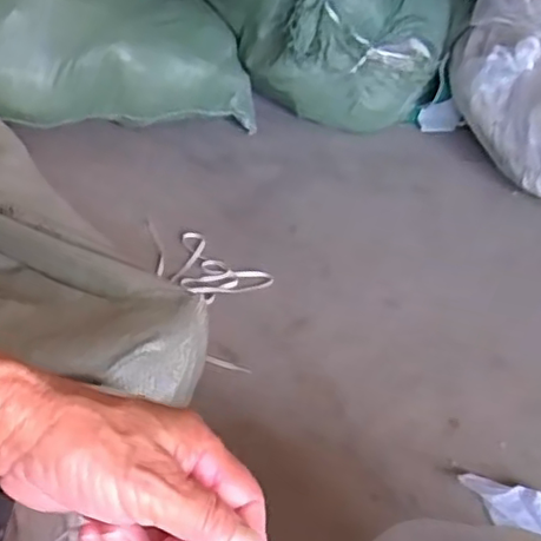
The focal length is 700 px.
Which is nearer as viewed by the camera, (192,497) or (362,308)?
(192,497)

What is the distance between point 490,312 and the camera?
106.0cm

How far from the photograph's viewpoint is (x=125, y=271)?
75.0 cm

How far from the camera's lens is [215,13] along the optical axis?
4.813ft

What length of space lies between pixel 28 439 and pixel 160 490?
0.054 m

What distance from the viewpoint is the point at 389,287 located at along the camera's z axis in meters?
1.084

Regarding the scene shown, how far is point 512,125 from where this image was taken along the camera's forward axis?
137.4 centimetres

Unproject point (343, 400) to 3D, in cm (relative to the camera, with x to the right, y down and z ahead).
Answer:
(9.3, 17.1, 92.2)

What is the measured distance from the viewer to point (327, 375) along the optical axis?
94.8 cm

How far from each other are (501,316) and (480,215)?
0.868 ft

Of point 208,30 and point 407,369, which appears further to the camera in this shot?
point 208,30

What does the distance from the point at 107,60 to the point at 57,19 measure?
4.46 inches

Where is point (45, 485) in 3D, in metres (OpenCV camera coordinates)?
(-0.086, 0.082, 0.253)

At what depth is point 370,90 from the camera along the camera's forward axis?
1456 mm

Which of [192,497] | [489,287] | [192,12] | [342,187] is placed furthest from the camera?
[192,12]

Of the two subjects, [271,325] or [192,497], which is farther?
[271,325]

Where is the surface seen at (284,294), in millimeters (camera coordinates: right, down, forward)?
(18, 38, 1062)

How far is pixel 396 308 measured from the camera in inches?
41.64

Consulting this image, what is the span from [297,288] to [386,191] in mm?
341

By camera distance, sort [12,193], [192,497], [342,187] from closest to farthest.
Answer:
[192,497], [12,193], [342,187]

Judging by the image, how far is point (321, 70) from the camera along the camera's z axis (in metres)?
1.394

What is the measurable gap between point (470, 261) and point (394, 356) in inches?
9.40

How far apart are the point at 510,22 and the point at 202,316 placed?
3.476 ft
